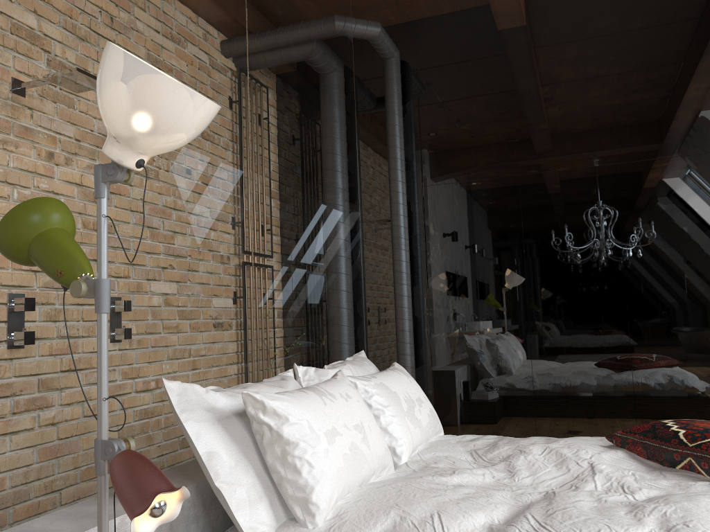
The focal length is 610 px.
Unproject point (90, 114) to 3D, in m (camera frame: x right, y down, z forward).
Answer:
(-0.79, -0.45, 1.84)

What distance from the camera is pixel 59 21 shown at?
175cm

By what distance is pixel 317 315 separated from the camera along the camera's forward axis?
10.8 feet

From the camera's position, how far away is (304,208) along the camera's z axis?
3.22 metres

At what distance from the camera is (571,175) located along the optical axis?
14.6ft

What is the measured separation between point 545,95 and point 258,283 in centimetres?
292

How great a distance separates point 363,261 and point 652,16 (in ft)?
8.94

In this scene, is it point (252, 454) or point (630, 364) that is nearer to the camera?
point (252, 454)

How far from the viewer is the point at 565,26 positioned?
14.9ft

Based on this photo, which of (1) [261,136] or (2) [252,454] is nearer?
(2) [252,454]

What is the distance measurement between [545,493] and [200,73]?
1.96m

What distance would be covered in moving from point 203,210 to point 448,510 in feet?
4.53

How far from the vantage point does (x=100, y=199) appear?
1356 mm

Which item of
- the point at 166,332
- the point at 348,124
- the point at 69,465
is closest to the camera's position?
the point at 69,465

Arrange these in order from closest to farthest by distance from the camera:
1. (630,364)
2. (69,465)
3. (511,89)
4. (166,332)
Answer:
(69,465)
(166,332)
(630,364)
(511,89)

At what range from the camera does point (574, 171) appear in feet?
14.6

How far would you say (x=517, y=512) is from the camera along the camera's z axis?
1814mm

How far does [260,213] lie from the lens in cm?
277

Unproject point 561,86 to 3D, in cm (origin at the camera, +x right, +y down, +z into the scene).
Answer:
(152, -131, 451)

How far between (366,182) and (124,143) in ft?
12.4

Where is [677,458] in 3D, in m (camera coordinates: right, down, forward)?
(1.16, 0.69, 2.21)

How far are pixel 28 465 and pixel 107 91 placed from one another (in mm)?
966

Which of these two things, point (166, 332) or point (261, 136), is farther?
point (261, 136)
